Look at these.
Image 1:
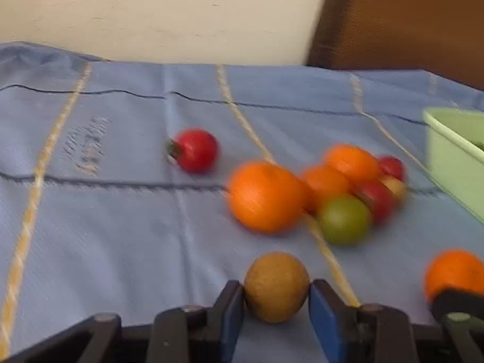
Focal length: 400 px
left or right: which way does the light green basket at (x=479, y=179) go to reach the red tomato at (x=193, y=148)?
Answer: Left.
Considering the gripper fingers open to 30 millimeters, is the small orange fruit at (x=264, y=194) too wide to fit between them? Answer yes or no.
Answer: Yes.
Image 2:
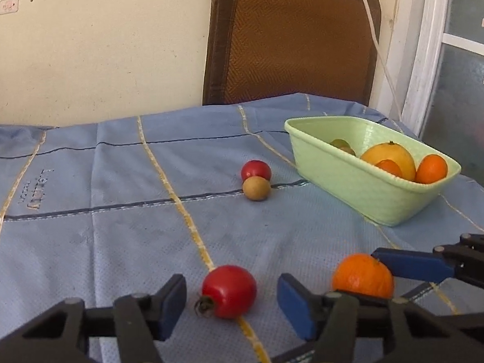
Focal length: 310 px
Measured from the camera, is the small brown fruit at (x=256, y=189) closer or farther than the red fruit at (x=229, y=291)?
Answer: Farther.
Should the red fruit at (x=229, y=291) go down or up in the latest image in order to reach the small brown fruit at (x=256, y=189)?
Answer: Up.
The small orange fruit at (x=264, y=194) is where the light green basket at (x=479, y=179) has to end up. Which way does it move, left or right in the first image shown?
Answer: Left.
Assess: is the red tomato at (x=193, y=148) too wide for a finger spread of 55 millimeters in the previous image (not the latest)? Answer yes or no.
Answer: No.
